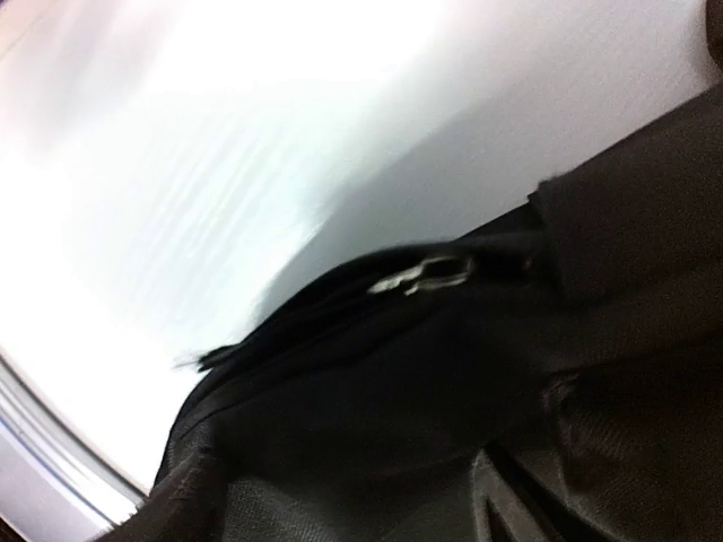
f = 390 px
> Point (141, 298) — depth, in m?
0.153
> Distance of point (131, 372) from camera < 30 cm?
yep
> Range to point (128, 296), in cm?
15.4
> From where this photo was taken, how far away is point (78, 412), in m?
0.199
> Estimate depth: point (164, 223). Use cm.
13.7
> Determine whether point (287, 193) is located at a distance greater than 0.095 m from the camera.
yep
